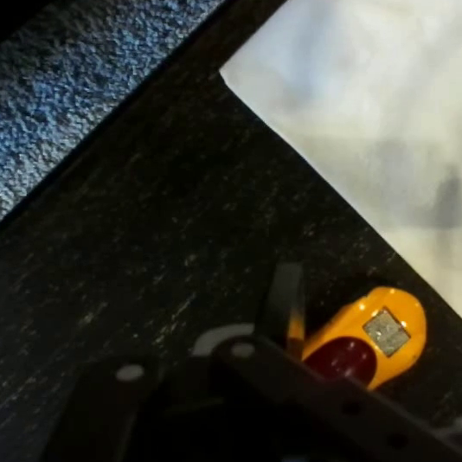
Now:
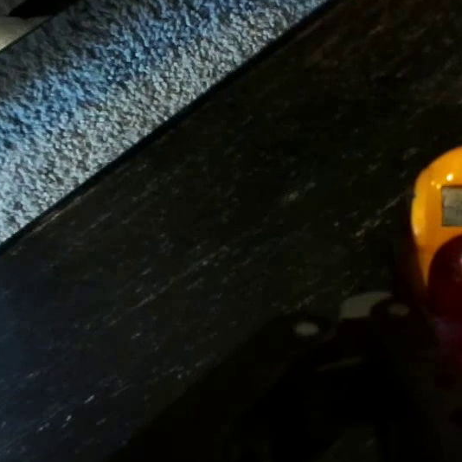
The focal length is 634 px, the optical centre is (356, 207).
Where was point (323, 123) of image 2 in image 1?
[103, 247]
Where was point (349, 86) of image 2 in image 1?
[120, 210]
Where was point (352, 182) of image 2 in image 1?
[142, 294]
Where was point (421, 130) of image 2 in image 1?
[196, 237]
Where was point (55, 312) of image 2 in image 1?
out of view
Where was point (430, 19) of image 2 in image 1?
[182, 140]
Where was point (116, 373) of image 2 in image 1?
out of view
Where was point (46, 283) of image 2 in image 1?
out of view
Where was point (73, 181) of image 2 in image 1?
out of view
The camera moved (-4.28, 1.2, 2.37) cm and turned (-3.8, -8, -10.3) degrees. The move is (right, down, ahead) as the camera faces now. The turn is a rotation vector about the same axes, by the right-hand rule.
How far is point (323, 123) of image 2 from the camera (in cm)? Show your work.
Same point in image 1: (103, 247)
Lens distortion: small
With the camera's turn undone = (103, 247) rotated by (3.8, 8, 10.3) degrees = (201, 168)
Parallax in x = 201 − 323 = -122 px
Pixels from centre = 201 − 356 = -155 px
Depth = (focal length × move right − pixels from centre × move ahead) / parallax = (634 × (-4.28) − (-155) × 2.37) / (-122) = (-2713.52 − (-367.35)) / (-122) = -2346.17 / (-122) = 19.2 cm
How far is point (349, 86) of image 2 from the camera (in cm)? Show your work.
Same point in image 1: (120, 210)
Lens distortion: small
With the camera's turn undone = (120, 210) rotated by (3.8, 8, 10.3) degrees = (222, 136)
Parallax in x = 222 − 349 = -127 px
Pixels from centre = 222 − 356 = -134 px
Depth = (focal length × move right − pixels from centre × move ahead) / parallax = (634 × (-4.28) − (-134) × 2.37) / (-127) = (-2713.52 − (-317.58)) / (-127) = -2395.94 / (-127) = 18.9 cm
